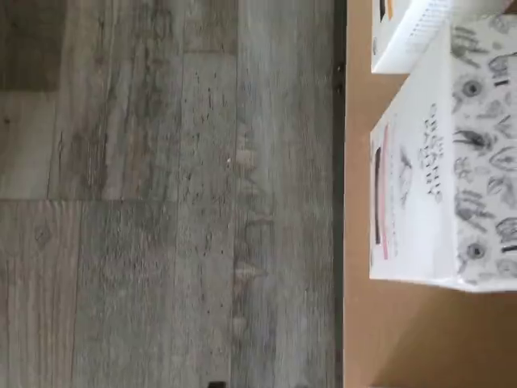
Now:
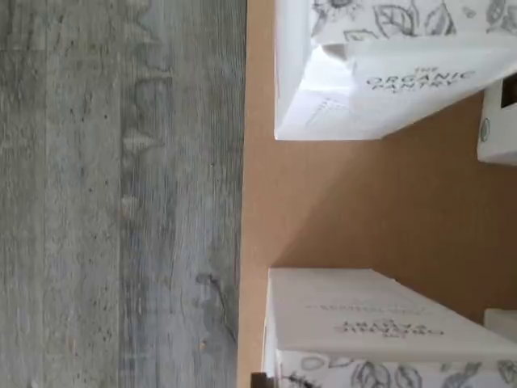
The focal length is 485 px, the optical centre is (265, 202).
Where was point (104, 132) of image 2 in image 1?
[220, 265]
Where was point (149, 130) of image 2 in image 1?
[256, 262]
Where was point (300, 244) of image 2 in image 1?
[394, 366]
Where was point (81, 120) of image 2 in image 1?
[203, 255]
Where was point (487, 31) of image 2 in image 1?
out of view
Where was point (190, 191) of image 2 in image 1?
[288, 313]
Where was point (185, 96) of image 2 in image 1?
[284, 235]
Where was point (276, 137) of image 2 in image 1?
[370, 277]
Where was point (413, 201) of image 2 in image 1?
[484, 331]
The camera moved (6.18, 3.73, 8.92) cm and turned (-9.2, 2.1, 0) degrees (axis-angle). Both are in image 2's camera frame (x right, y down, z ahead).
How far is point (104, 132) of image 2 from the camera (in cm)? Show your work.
In image 1: (220, 265)
Lens distortion: small
Corrected for the turn = (220, 265) rotated by (9.2, -2.1, 0) degrees = (202, 187)
Parallax in x = 202 - 104 = 98 px
Pixels from centre = 202 - 265 = -63 px
Depth = (focal length · move right - pixels from centre · move ahead) / parallax = (485 · 6.18 - (-63) · 8.92) / 98 = (2997.3 - (-561.96)) / 98 = 3559.26 / 98 = 36.3 cm
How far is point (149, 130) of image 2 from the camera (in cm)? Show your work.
In image 1: (256, 262)
Lens distortion: small
Corrected for the turn = (256, 262) rotated by (9.2, -2.1, 0) degrees = (238, 184)
Parallax in x = 238 - 149 = 89 px
Pixels from centre = 238 - 265 = -27 px
Depth = (focal length · move right - pixels from centre · move ahead) / parallax = (485 · 6.18 - (-27) · 8.92) / 89 = (2997.3 - (-240.84)) / 89 = 3238.14 / 89 = 36.4 cm
